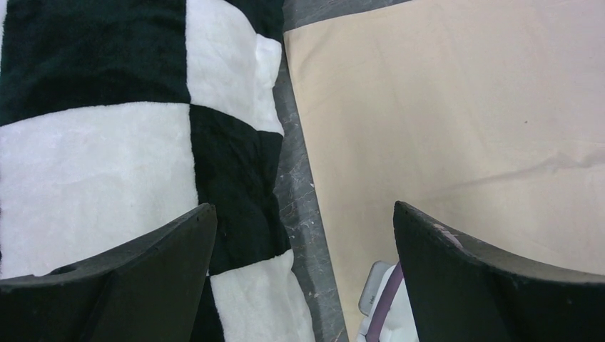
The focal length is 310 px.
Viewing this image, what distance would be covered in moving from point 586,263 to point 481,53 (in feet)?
0.998

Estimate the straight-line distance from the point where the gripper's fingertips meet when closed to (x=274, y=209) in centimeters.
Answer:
21.6

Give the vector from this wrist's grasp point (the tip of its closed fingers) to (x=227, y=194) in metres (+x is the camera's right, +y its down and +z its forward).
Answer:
(-0.070, 0.002, 0.131)

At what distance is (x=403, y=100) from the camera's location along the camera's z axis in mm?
437

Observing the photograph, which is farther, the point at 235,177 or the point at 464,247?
the point at 235,177

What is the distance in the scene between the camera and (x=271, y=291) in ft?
0.974

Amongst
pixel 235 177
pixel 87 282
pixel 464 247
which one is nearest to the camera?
pixel 87 282

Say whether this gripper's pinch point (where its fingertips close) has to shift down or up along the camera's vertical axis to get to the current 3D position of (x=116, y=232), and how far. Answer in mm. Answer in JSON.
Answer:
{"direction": "down", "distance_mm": 26}

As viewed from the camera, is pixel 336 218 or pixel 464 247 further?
pixel 336 218

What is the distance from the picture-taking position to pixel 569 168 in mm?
395

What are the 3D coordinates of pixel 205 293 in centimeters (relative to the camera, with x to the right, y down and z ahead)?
(-8.0, 9.5, 24.0)

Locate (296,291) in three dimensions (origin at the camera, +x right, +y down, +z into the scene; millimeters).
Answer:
(-12, 135, 346)

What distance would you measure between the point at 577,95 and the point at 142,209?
0.547 m

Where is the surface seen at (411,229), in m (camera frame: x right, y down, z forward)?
(0.041, 0.023, 0.123)

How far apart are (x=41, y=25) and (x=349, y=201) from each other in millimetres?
367

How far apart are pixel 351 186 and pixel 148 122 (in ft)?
0.841

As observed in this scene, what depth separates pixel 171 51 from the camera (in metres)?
0.287

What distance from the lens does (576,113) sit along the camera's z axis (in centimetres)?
41.3

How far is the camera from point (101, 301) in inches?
2.58

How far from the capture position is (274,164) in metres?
0.372

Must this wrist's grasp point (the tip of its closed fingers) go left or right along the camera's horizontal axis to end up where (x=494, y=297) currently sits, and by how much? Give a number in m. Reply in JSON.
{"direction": "right", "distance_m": 0.044}

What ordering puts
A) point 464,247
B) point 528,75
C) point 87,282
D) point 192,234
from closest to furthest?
point 87,282 < point 464,247 < point 192,234 < point 528,75

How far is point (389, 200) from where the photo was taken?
40.5cm

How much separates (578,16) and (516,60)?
0.118 metres

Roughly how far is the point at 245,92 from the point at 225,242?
0.176 meters

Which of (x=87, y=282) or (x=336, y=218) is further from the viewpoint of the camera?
(x=336, y=218)

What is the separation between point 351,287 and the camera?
15.13 inches
